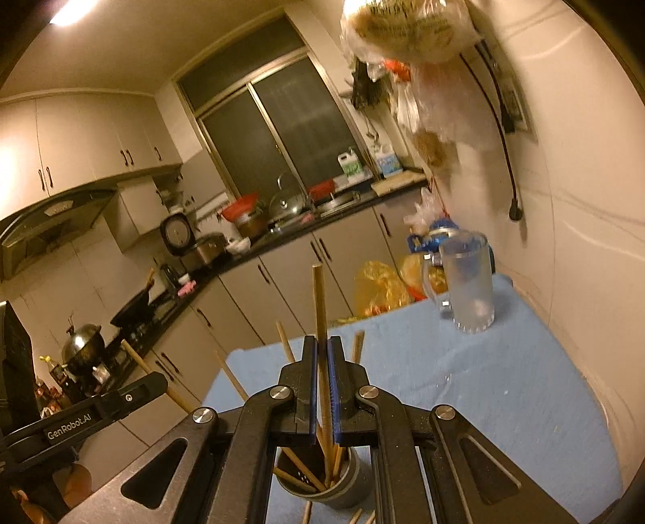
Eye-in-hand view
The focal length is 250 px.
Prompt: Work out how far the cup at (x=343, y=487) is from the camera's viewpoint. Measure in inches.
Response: 6.7 inches.

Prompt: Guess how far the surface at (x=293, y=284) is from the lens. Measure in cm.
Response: 154.8 centimetres.

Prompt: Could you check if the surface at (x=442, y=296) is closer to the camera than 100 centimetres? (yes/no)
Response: Yes.

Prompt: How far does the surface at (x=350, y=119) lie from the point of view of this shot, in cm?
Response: 154.3 centimetres.

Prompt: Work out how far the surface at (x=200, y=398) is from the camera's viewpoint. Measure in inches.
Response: 42.5 inches.

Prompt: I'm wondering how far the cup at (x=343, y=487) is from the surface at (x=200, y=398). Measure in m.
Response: 1.191 metres.

